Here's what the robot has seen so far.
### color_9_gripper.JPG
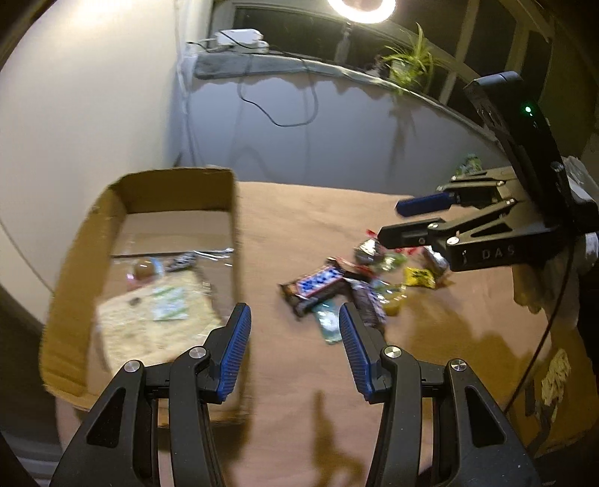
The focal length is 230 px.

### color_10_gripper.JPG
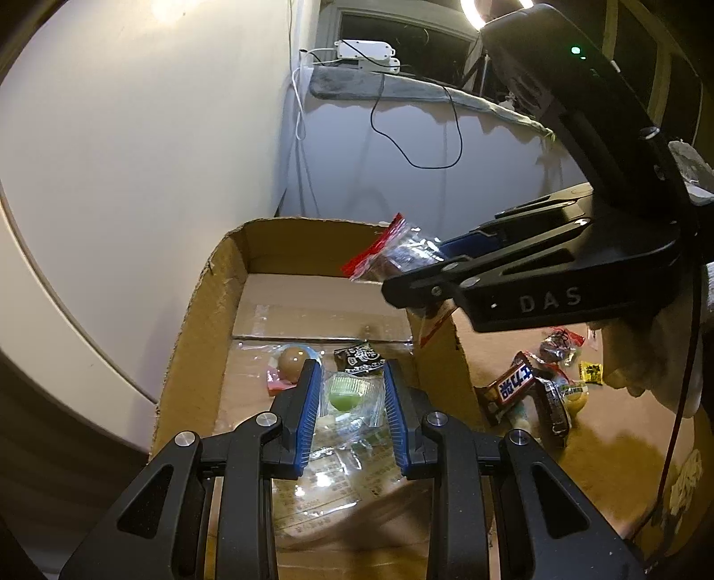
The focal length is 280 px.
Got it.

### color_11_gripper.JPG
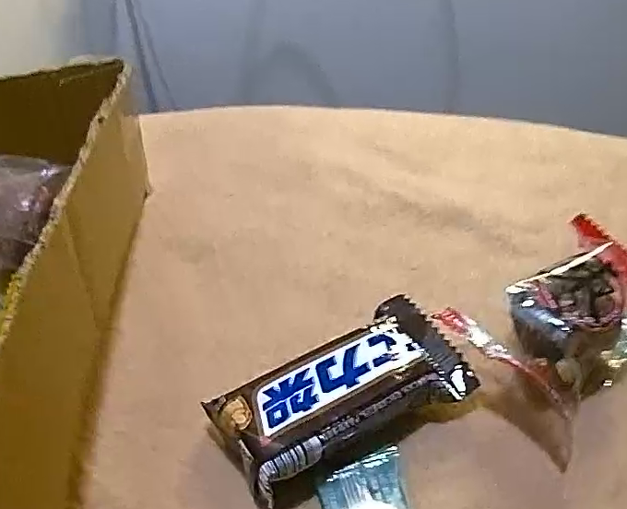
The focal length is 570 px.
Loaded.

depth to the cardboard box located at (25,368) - 123 millimeters
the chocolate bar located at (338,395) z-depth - 149 millimeters
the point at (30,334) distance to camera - 128 millimeters
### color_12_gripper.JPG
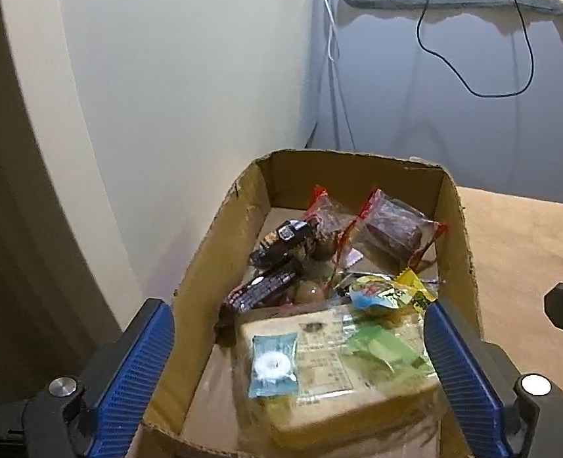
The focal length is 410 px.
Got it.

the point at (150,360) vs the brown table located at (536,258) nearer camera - the point at (150,360)
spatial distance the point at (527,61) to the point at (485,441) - 779 millimeters
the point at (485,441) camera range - 67 millimeters
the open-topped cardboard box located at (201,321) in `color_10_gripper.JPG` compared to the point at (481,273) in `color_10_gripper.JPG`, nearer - the point at (481,273) in `color_10_gripper.JPG`
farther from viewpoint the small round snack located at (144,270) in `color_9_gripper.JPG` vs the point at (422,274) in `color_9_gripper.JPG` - the point at (422,274) in `color_9_gripper.JPG`
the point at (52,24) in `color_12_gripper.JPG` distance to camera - 143 millimeters
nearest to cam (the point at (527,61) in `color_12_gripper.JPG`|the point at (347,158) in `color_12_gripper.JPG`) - the point at (347,158) in `color_12_gripper.JPG`
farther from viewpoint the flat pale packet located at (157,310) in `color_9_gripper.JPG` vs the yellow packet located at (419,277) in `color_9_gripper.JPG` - the yellow packet
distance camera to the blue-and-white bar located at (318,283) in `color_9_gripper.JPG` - 226 millimeters
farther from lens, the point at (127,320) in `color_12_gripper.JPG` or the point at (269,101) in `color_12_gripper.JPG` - the point at (269,101) in `color_12_gripper.JPG`
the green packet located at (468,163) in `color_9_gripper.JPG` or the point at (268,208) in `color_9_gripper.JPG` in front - the point at (268,208) in `color_9_gripper.JPG`
